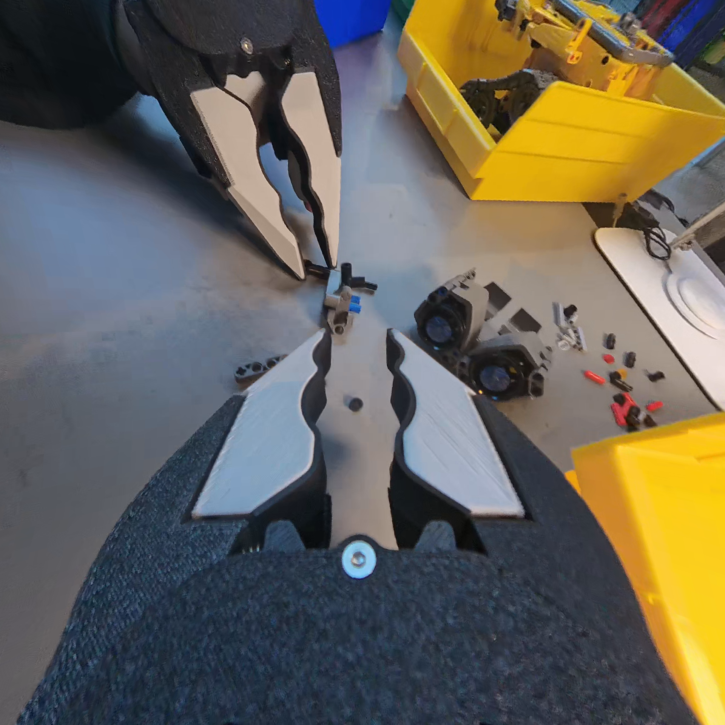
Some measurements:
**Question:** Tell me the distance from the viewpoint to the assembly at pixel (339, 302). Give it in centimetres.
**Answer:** 18.2 centimetres

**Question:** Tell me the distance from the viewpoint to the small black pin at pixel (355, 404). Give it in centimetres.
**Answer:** 17.7 centimetres

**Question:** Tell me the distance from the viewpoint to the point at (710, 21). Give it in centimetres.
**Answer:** 277.4 centimetres

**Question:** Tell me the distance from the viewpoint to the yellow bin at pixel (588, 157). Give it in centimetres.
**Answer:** 28.9 centimetres

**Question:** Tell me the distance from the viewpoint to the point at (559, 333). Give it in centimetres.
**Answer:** 25.2 centimetres

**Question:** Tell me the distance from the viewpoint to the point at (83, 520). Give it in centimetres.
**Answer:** 12.5 centimetres

